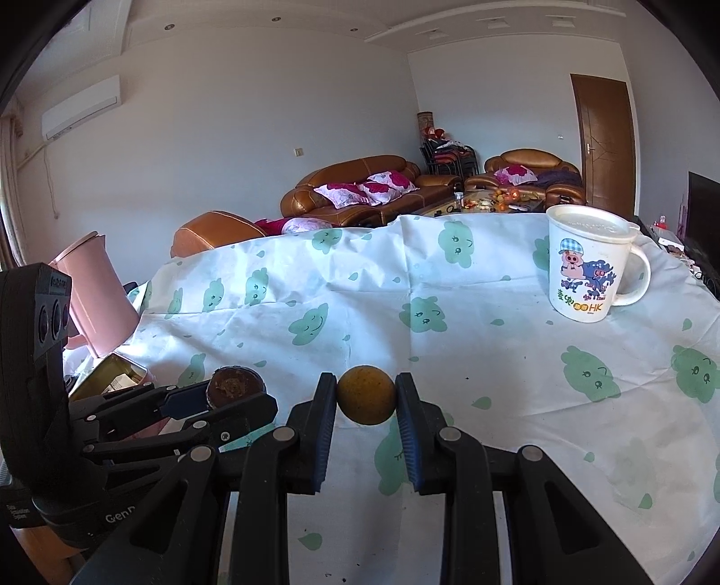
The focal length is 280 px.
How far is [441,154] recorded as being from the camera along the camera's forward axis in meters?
3.421

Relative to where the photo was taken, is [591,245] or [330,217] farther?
[330,217]

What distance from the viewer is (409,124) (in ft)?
11.798

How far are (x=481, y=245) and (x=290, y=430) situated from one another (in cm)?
30.8

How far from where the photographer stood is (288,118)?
235.3cm

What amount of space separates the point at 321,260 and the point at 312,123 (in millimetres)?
3055

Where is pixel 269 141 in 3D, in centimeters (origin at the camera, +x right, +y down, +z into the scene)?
(-95.5, -171.5, 231.5)

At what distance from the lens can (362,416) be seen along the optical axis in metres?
0.109

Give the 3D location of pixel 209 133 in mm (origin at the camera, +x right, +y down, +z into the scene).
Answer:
(-1422, -1626, 1859)

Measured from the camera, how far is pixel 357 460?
0.509ft

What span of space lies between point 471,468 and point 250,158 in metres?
2.886

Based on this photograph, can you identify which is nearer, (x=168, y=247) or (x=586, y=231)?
(x=586, y=231)

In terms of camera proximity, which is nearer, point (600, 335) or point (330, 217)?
point (600, 335)

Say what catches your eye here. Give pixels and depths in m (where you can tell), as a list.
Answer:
- pink jug (97, 293)
- small round orange-yellow fruit (366, 396): 0.108 m

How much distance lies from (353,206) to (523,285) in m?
2.182

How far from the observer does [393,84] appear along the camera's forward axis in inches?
124.50

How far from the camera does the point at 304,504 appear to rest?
0.438 feet

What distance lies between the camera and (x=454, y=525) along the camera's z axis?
0.144 feet
